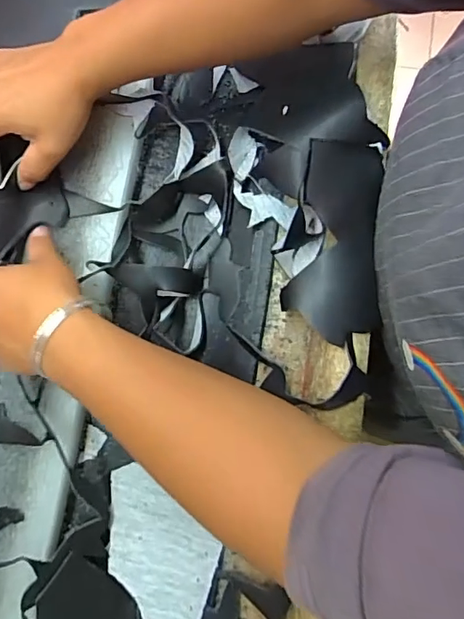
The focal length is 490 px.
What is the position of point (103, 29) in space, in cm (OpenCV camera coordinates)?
(-9.9, -21.7, 34.5)

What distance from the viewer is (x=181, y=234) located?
466 millimetres

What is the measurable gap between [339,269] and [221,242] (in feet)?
0.372

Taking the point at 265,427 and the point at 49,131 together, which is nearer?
the point at 265,427

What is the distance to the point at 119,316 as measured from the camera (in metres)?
0.461

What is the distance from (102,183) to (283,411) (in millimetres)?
255

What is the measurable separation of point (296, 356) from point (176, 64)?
0.269m

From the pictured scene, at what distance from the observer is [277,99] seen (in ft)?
1.446

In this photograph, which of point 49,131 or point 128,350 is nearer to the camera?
point 128,350

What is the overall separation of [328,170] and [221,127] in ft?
0.426

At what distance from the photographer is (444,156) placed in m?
0.246

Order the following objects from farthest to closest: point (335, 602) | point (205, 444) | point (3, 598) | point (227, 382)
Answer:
point (3, 598) > point (227, 382) > point (205, 444) > point (335, 602)

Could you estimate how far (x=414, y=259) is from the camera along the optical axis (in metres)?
0.249

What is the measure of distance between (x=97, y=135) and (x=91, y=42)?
0.097 m

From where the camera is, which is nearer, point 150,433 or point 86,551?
point 150,433

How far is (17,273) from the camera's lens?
359 millimetres

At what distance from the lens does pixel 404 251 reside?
26.3 cm

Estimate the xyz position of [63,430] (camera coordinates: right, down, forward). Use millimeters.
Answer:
(-141, 98, 418)

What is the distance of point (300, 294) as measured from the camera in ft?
1.369

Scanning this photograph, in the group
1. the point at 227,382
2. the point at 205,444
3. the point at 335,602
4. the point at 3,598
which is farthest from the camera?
the point at 3,598

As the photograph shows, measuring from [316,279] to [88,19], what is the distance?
278 millimetres

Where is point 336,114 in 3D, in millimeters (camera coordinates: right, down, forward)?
(87, -163, 393)

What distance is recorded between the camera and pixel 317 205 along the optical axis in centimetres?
41.1
